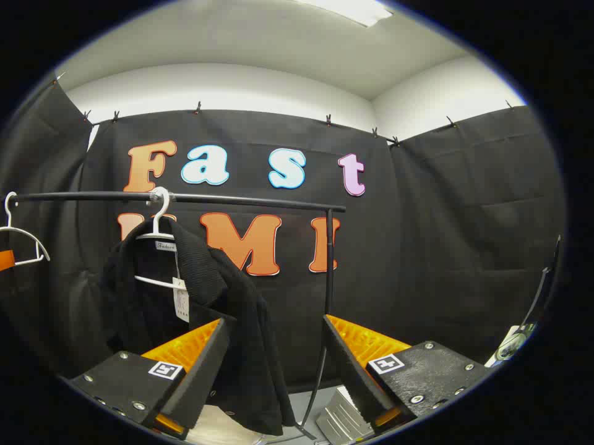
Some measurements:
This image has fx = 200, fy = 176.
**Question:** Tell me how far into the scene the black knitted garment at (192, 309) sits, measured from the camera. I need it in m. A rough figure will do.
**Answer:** approximately 0.22 m

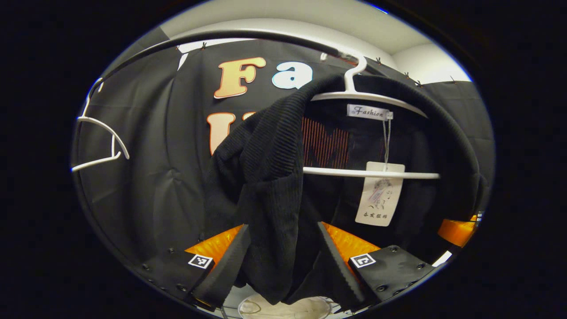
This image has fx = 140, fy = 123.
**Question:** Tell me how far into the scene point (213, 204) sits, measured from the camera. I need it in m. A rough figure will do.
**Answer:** approximately 0.18 m

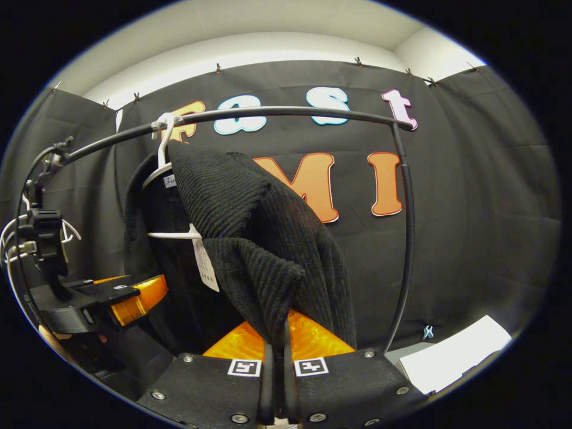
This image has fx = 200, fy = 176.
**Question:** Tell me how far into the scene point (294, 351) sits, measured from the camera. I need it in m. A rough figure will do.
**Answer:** approximately 0.07 m

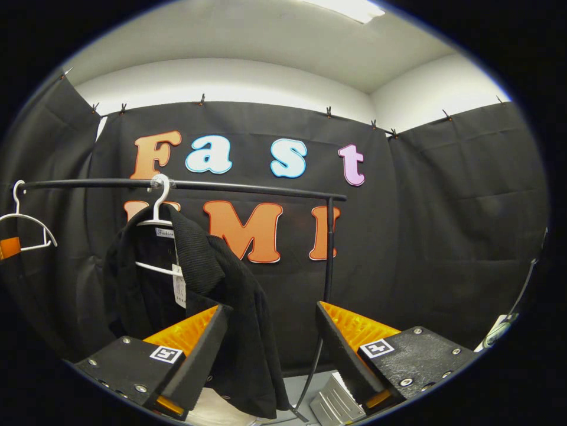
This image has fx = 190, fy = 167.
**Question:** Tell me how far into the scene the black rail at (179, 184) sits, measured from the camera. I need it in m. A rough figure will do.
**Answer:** approximately 0.31 m

